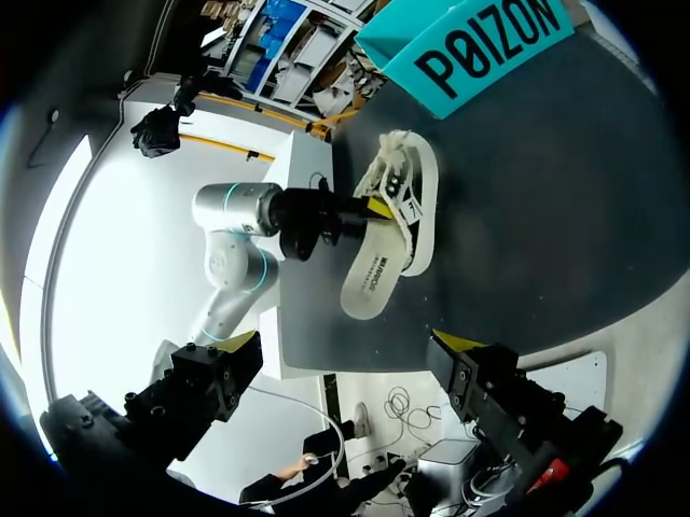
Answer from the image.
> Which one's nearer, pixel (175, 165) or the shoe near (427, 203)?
That's the shoe near (427, 203).
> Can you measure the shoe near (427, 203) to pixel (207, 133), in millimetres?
Roughly 2190 mm in a straight line.
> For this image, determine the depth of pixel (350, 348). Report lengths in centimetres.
46.2 cm or so.
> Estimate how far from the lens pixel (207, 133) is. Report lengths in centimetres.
Estimated at 160.0 cm.
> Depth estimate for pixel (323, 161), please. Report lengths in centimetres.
It's 64.0 cm away.
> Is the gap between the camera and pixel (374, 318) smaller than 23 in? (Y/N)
Y.
